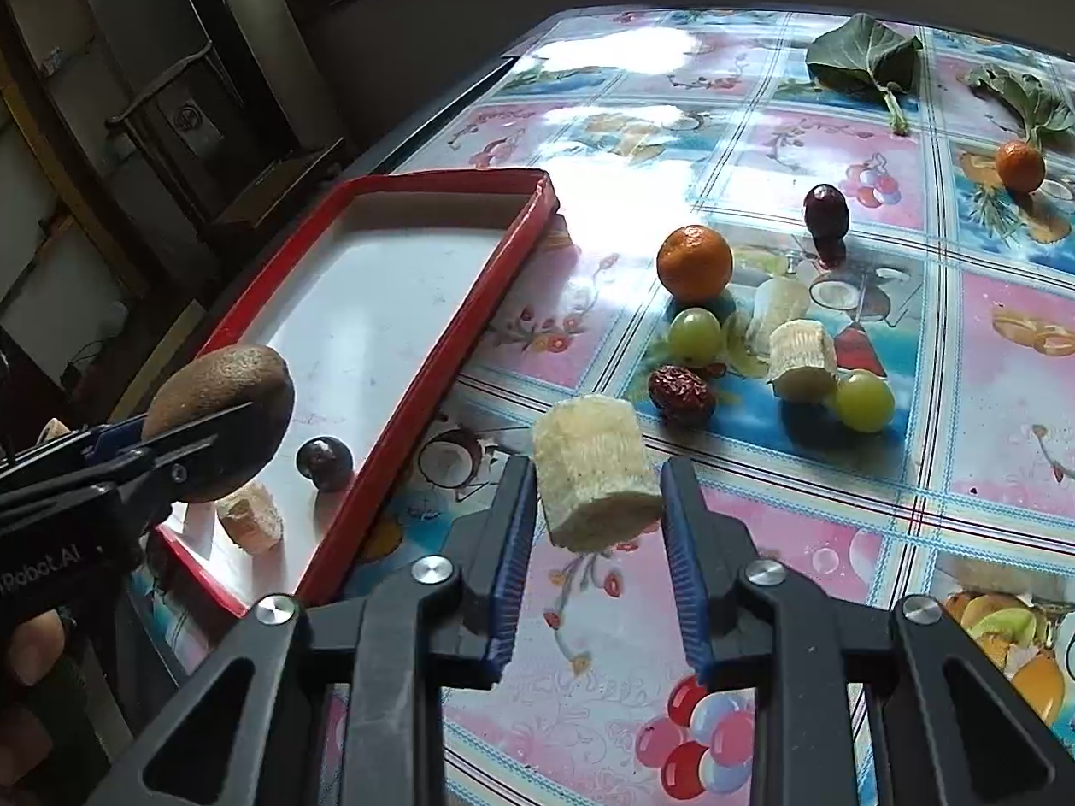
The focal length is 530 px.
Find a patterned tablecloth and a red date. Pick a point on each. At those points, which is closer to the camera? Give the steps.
Patterned tablecloth: at (1029, 429), depth ≈ 16.4 cm
Red date: at (680, 391), depth ≈ 20.2 cm
Depths: 16.4 < 20.2
Answer: patterned tablecloth
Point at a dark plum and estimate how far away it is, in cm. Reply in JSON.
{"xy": [326, 463], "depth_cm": 21.1}
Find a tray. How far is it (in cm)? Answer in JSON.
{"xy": [465, 344], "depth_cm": 25.1}
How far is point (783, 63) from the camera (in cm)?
41.2
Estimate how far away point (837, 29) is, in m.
0.411
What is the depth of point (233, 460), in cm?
12.5
